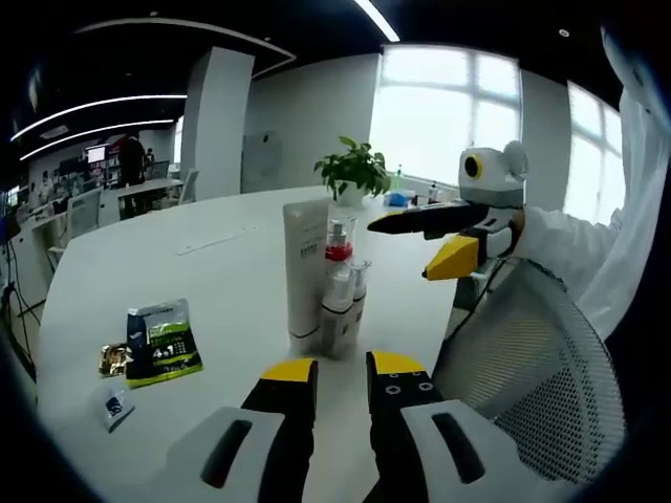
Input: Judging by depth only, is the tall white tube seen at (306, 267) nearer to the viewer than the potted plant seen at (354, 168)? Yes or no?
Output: yes
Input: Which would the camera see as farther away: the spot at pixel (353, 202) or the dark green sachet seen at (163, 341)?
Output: The farther one is the spot at pixel (353, 202).
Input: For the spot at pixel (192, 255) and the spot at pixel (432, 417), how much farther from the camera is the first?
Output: Depth difference is 40.5 centimetres.
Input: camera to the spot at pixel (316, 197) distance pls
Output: Looks like 125.9 centimetres.
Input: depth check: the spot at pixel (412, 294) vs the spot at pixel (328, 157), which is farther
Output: The spot at pixel (328, 157), by depth.
